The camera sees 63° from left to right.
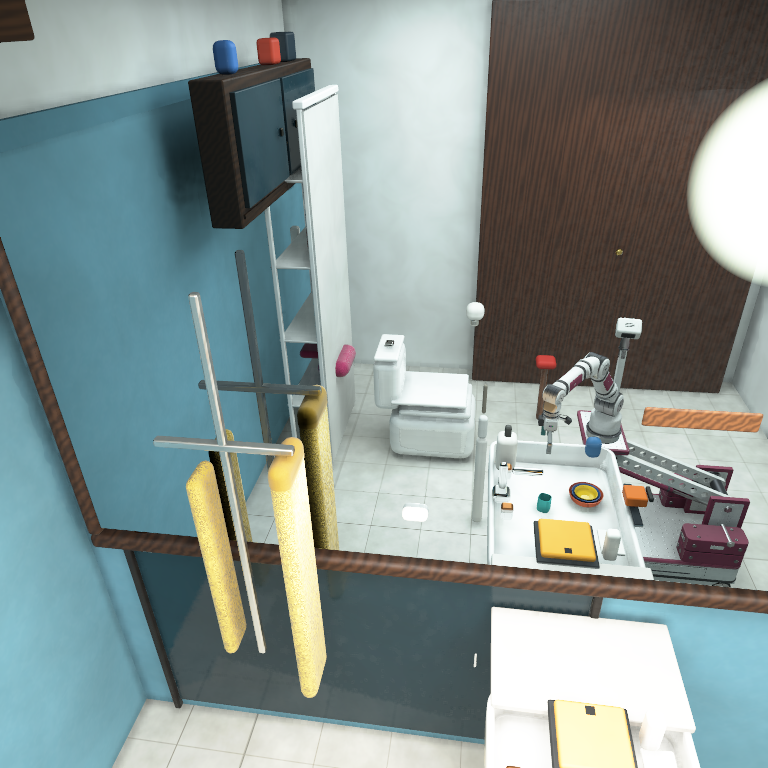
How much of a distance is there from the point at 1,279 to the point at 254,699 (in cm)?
198.6

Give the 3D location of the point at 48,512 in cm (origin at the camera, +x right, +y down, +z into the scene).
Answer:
(-113.3, 43.4, 210.1)

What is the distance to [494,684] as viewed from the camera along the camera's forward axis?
6.259ft

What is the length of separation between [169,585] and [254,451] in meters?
1.039

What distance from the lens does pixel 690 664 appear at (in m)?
2.188

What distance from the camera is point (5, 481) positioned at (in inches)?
74.72

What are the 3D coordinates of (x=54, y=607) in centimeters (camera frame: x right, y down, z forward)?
(-114.3, 77.5, 215.9)

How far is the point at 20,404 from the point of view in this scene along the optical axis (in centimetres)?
194.3

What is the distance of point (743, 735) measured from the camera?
2.340 metres

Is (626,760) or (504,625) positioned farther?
(504,625)

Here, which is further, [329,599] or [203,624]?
[203,624]

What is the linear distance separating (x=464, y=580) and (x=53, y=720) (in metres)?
1.533

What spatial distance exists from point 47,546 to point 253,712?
125.4cm

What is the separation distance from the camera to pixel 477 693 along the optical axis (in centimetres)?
243.7

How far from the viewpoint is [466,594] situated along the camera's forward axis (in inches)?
85.22

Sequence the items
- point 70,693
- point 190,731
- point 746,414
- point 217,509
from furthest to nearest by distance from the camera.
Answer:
point 190,731, point 70,693, point 217,509, point 746,414

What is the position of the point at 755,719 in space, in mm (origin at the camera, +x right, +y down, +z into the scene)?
(1364, 1231, 2284)

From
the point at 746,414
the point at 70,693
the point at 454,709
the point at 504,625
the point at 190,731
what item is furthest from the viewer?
the point at 190,731

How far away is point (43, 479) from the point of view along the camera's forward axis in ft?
6.782

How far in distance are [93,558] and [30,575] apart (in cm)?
34.6

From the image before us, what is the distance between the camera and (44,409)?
75.63 inches

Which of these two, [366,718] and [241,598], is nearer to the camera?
[241,598]

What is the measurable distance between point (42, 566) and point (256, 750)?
48.72 inches
